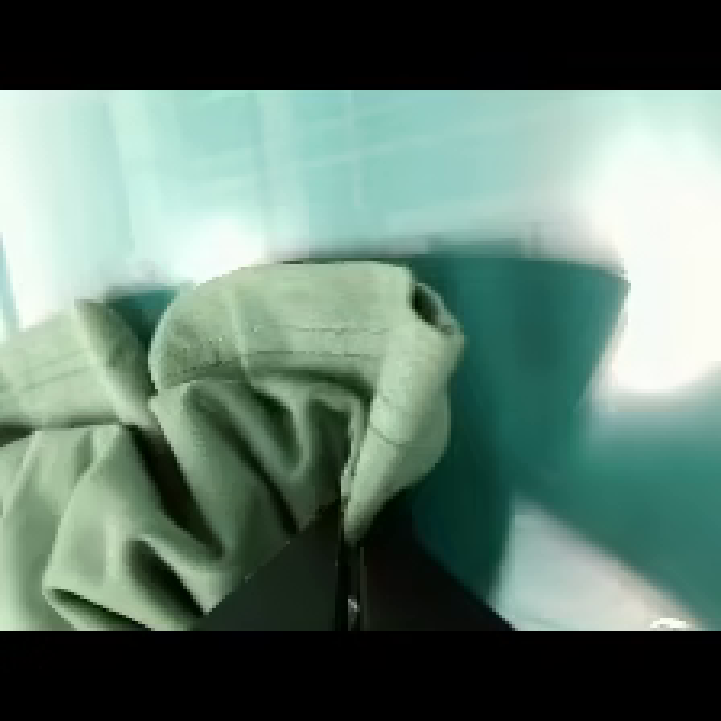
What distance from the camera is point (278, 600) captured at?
5.35 inches

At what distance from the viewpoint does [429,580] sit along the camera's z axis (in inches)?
5.66

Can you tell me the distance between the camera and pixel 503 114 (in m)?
0.17

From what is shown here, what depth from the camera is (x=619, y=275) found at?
0.16 meters

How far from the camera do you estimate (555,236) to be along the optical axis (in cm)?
16.7
